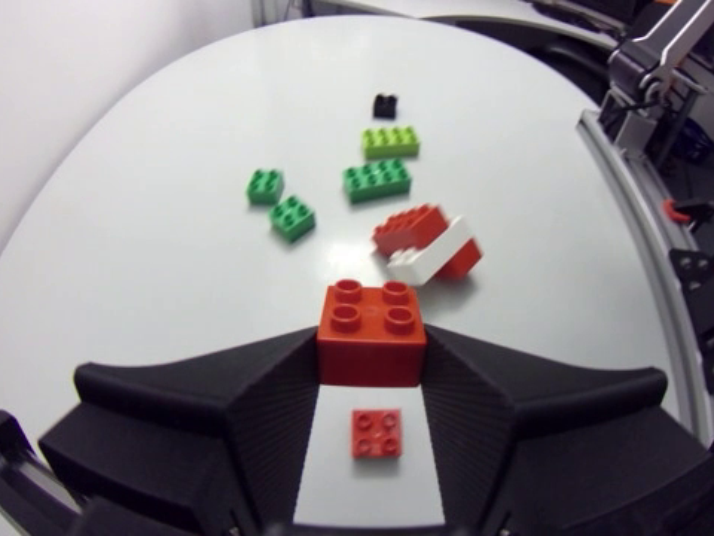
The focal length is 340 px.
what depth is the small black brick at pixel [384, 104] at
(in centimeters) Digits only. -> 40
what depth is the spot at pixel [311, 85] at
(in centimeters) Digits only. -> 47
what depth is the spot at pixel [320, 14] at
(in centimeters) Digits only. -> 110
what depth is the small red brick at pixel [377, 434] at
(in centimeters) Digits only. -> 19
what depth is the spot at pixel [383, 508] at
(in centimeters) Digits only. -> 18
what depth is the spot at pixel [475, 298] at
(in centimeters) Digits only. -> 27
